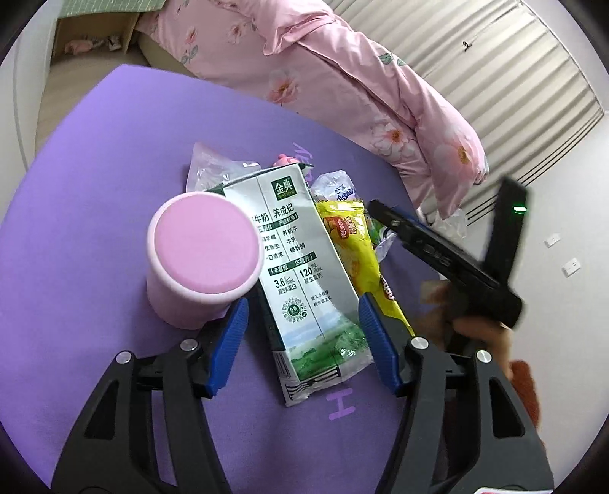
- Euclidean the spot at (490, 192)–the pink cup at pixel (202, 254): 2379 millimetres
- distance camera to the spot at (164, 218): 78 millimetres
